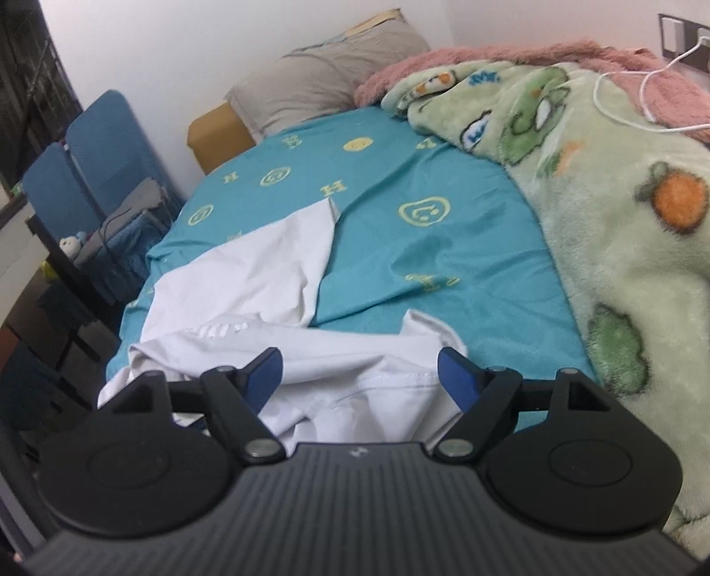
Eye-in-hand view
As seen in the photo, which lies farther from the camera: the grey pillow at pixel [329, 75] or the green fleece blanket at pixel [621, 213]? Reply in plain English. The grey pillow is farther.
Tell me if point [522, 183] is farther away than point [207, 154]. no
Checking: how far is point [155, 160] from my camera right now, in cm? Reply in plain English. That's 115.0 cm.
